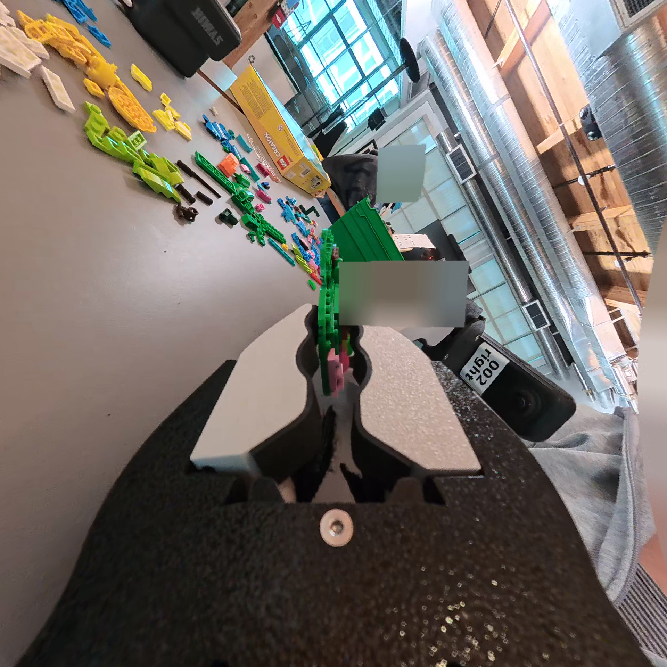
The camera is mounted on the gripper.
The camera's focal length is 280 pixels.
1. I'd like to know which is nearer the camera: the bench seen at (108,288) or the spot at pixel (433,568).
the spot at pixel (433,568)
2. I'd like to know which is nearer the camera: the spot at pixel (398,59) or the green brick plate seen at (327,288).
the green brick plate seen at (327,288)
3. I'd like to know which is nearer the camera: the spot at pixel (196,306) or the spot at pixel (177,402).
the spot at pixel (177,402)
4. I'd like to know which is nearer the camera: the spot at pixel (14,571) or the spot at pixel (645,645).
the spot at pixel (14,571)
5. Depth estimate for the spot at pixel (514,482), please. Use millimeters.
approx. 61 millimeters
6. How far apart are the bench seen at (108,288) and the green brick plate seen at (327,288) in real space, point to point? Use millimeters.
approx. 103 millimeters
